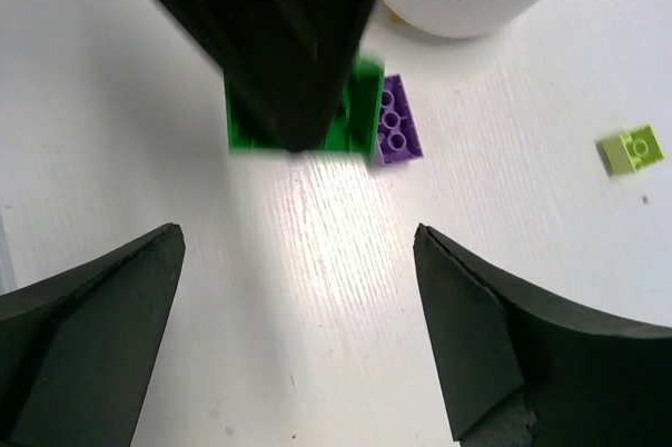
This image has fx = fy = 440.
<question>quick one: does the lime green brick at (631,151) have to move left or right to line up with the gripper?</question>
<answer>left</answer>
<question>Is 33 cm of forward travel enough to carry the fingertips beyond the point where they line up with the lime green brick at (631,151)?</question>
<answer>yep</answer>
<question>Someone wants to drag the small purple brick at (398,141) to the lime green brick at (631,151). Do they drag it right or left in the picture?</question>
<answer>right</answer>
